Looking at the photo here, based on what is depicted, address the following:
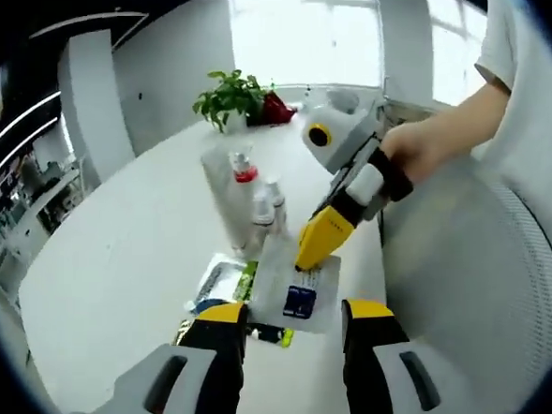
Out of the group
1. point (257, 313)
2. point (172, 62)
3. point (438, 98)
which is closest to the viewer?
point (257, 313)

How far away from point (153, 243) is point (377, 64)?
8.476 ft

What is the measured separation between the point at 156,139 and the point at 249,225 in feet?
11.108

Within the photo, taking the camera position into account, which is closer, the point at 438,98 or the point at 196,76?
the point at 438,98

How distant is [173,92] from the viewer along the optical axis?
7.467ft

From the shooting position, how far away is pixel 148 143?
9.304 ft

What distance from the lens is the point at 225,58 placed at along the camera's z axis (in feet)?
6.379

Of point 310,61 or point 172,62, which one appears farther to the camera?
point 172,62

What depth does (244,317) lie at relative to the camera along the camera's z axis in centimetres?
9.5

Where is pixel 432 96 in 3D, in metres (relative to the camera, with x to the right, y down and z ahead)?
(1.873, -1.364, 1.564)

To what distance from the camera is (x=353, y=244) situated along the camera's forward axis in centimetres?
32.3

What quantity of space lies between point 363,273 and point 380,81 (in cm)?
241.5

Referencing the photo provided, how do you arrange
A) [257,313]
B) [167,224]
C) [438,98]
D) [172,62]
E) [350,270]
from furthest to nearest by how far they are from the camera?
[172,62] → [438,98] → [167,224] → [350,270] → [257,313]

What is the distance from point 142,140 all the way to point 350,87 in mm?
3337

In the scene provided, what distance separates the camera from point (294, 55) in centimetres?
182.7

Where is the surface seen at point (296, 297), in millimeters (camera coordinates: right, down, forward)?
(14, 64, 130)

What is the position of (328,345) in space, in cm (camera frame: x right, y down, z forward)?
(6.3, 17.1, 19.6)

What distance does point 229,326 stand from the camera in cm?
7.7

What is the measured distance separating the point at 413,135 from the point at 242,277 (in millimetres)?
301

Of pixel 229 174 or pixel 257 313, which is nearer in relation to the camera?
pixel 257 313

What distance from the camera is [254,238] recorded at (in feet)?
0.970

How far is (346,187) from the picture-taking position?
0.149 m

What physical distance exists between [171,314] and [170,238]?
0.181 m
